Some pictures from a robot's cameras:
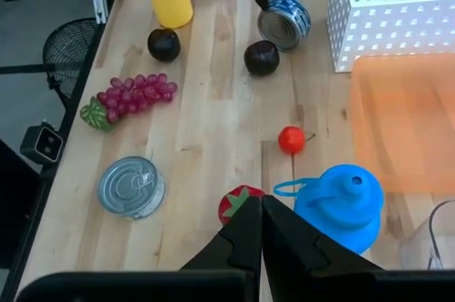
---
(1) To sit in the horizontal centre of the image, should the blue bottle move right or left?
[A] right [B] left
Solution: [B] left
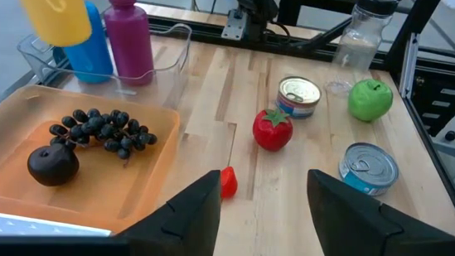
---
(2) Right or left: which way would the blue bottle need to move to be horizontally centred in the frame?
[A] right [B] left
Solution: [A] right
